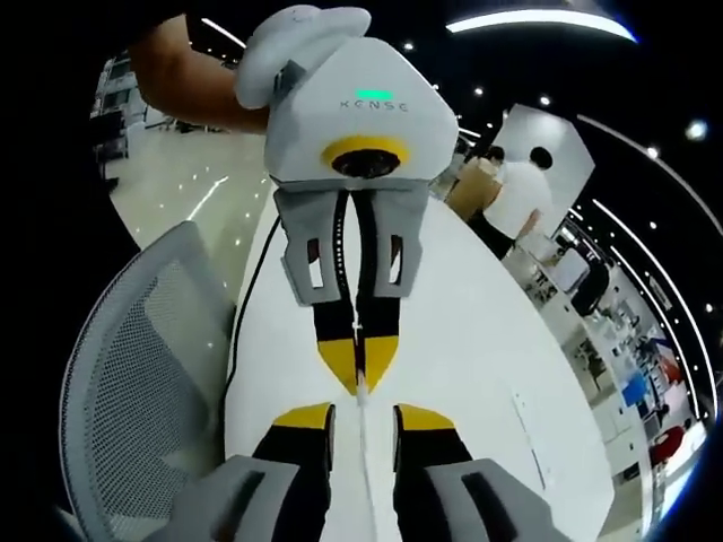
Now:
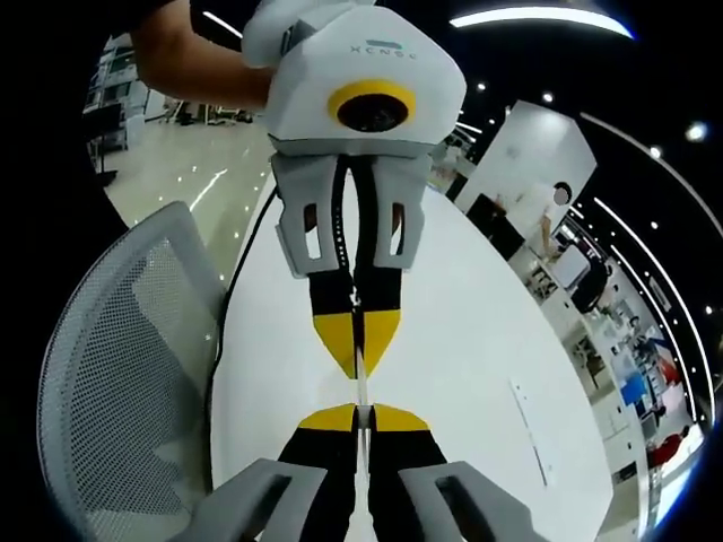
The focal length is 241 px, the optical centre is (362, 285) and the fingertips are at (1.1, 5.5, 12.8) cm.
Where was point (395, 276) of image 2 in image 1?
[394, 304]
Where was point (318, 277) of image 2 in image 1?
[321, 307]
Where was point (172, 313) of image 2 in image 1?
[182, 327]
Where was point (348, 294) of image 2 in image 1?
[350, 322]
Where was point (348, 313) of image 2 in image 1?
[350, 339]
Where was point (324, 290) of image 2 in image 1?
[327, 319]
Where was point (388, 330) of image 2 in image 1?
[387, 354]
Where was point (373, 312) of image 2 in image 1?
[373, 338]
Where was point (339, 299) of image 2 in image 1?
[341, 327]
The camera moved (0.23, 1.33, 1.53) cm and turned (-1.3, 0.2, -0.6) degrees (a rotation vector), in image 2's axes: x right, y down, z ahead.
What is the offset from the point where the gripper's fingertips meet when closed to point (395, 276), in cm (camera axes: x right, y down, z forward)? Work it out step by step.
Same point in image 1: (394, 304)
Lens distortion: small
Without the rotation = (394, 304) rotated by (1.3, -0.2, 0.6) degrees = (393, 299)
Parallax in y = 299 - 276 = 23 px
Pixels from centre = 299 - 285 = 14 px
Depth = (focal length * move down - pixels from centre * move ahead) / parallax = (241 * 1.33 - 14 * 1.53) / 23 = (320.53 - 21.42) / 23 = 299.11 / 23 = 13.0 cm
Right of the camera = (x - centre x) * depth / focal length = (395 - 362) * 13.0 / 241 = 1.8 cm
Down from the camera = (y - centre y) * depth / focal length = (276 - 285) * 13.0 / 241 = -0.5 cm
From the fingertips = (right, down, depth) - fingertips = (1.8, -0.5, 13.0) - (1.1, 5.5, 12.8) = (0.7, -6.0, 0.2) cm
Would the fingertips close on that exact spot? no
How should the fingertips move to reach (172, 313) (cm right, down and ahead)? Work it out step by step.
Same point in image 1: (182, 327)
Lens distortion: too large to triangulate
Depth ≈ 21.8 cm
Right of the camera ≈ -22.5 cm
Down from the camera ≈ 3.3 cm
From the fingertips = (right, down, depth) - fingertips = (-22.5, 3.3, 21.8) - (1.1, 5.5, 12.8) = (-23.6, -2.2, 9.0) cm
Would the fingertips close on that exact spot? no
